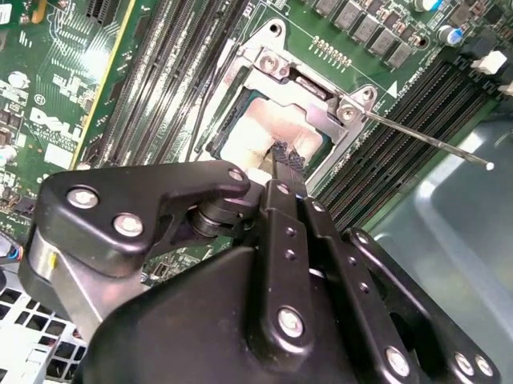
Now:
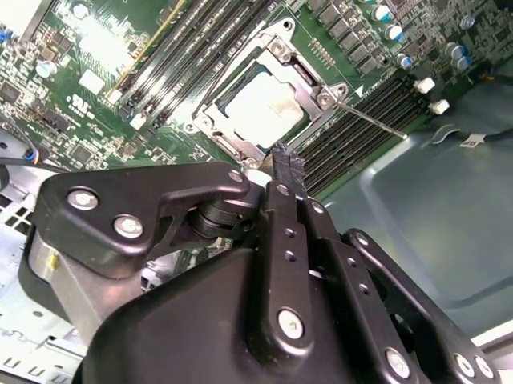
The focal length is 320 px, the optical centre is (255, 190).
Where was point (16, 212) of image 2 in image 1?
[26, 305]
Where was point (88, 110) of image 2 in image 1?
hidden
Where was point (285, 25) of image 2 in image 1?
[272, 29]
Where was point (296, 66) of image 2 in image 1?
[299, 79]
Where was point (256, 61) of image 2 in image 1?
[244, 86]
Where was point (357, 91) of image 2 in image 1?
[389, 91]
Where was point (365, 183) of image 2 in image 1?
[422, 202]
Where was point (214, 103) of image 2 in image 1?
[205, 150]
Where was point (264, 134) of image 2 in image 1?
hidden
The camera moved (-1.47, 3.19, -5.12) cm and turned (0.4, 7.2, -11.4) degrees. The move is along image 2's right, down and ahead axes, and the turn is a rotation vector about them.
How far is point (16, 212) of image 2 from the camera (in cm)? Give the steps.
In image 1: (26, 305)
Lens distortion: small
With the camera's turn undone = (26, 305) rotated by (-0.4, -7.2, 11.4) degrees = (-63, 263)
Disparity in x = -63 - 16 = -79 px
Pixels from centre = -63 - 255 = -318 px
Depth = (focal length * move right - pixels from centre * move ahead) / disparity = (320 * (-1.47) - (-318) * (-5.12)) / (-79) = (-470.4 - 1628.16) / (-79) = -2098.56 / (-79) = 26.6 cm
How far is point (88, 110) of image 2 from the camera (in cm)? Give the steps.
In image 1: hidden, so can't triangulate
Depth ≈ 22.1 cm
